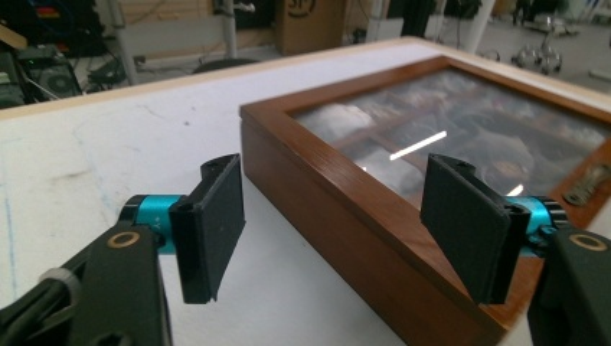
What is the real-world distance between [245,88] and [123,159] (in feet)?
0.61

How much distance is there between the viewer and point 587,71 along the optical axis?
9.135 ft

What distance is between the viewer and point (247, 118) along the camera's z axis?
21.6cm

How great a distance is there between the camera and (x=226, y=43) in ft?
6.17

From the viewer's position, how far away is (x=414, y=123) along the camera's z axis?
237 millimetres

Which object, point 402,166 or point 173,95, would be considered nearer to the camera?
point 402,166

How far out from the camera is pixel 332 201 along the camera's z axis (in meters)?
0.16

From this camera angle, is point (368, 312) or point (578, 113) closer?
point (368, 312)

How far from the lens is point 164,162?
26.2cm

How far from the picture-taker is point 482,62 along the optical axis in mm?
543

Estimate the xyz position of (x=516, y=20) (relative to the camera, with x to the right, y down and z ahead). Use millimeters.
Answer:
(2422, -1722, 3524)

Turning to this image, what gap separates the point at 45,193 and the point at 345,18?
2.98 metres

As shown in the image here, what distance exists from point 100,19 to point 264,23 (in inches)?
49.09

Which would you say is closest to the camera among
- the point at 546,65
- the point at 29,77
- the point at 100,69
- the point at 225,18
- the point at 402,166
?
the point at 402,166

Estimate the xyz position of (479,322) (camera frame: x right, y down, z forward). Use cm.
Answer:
(6.5, 5.6, 11.4)

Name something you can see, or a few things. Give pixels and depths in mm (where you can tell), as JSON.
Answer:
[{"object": "glass lid", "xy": [463, 144]}, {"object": "small metal clasp", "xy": [587, 186], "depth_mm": 179}]

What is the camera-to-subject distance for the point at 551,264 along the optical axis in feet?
0.21

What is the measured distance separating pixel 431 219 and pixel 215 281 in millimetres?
69
